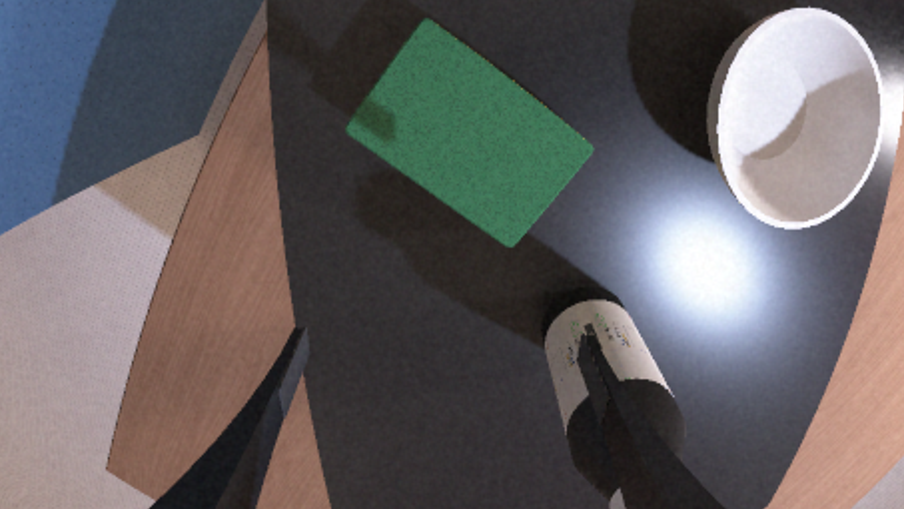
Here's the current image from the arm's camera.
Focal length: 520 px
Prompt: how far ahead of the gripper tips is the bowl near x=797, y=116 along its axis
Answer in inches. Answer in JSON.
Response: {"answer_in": 4.2}

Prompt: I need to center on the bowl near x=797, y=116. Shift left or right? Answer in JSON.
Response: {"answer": "right"}

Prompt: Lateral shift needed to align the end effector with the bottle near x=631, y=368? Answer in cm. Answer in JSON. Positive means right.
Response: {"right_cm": 7.7}

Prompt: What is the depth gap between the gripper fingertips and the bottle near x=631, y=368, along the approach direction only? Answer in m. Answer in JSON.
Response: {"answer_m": 0.038}

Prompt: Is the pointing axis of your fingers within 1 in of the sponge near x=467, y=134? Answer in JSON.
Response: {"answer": false}

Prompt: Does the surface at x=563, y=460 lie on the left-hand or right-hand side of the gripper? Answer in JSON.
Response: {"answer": "right"}

